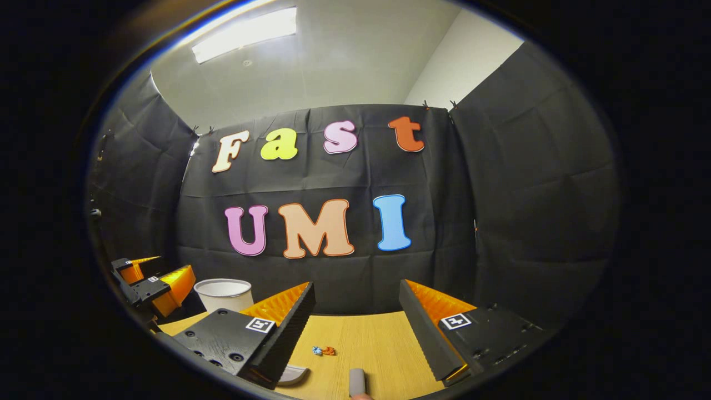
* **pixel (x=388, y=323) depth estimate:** 64.0 cm
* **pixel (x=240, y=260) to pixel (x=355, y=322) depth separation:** 17.1 cm
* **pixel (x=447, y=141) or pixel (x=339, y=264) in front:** pixel (x=339, y=264)
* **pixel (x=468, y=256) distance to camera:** 88.0 cm
